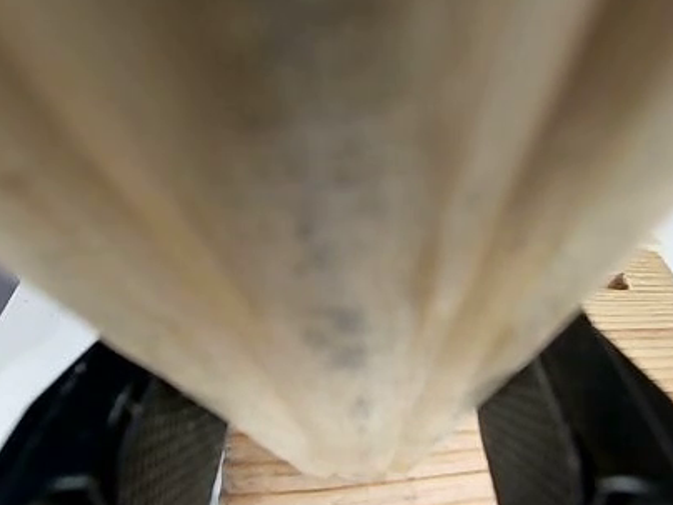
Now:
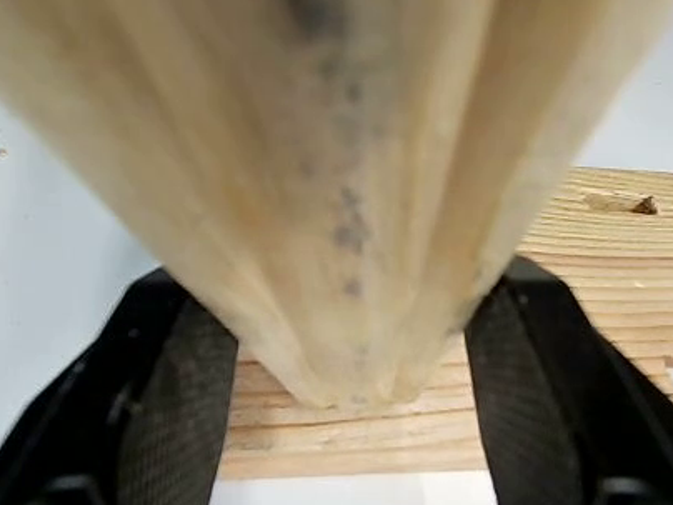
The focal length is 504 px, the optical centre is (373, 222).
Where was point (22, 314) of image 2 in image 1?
hidden
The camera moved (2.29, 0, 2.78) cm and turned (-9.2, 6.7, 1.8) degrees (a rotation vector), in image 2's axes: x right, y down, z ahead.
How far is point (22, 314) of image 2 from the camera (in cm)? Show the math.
In image 1: hidden, so can't triangulate
Depth by eye ≈ 18.4 cm
